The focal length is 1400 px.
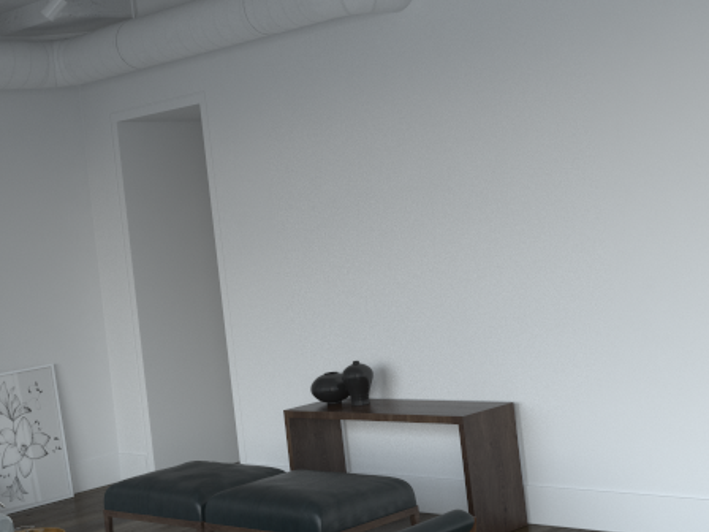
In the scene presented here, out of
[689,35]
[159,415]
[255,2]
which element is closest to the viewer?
[689,35]

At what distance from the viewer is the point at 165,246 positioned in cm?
973

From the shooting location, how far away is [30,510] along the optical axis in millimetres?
9208

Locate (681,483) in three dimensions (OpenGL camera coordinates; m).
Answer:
(1.50, -0.99, -6.45)

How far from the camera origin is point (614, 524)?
6742 millimetres

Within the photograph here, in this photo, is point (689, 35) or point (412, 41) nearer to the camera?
point (689, 35)

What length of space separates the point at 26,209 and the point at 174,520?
3.38m

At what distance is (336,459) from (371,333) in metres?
0.76

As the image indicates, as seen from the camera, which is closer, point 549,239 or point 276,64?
point 549,239

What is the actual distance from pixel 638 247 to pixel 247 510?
2.14 meters

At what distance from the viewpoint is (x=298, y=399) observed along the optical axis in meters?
8.40

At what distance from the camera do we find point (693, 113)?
242 inches

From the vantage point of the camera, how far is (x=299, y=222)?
26.9ft

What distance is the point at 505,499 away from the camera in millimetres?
7008

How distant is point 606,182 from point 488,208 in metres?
0.77

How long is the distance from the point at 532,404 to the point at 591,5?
2.01 meters

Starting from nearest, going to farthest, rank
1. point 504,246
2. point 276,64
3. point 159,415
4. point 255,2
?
point 504,246 < point 255,2 < point 276,64 < point 159,415

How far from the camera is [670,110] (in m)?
6.24

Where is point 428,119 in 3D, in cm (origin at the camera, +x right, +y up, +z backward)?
(39, 77, -736)

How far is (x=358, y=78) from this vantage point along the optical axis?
25.3 feet

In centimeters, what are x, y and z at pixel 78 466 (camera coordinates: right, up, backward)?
(-185, -133, -965)

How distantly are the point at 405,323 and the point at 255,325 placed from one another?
4.28 feet
